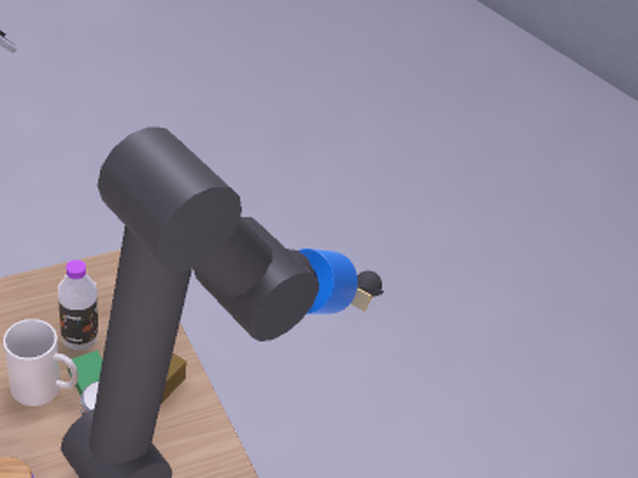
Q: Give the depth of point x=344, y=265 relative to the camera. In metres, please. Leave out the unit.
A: 1.28
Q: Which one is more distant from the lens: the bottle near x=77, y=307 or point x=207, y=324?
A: point x=207, y=324
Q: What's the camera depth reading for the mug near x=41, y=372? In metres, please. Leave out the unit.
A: 1.40
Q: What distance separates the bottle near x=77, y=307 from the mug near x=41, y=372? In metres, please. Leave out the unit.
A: 0.12
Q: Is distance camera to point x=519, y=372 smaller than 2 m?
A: No
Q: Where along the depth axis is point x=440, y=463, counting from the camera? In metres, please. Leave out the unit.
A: 2.62
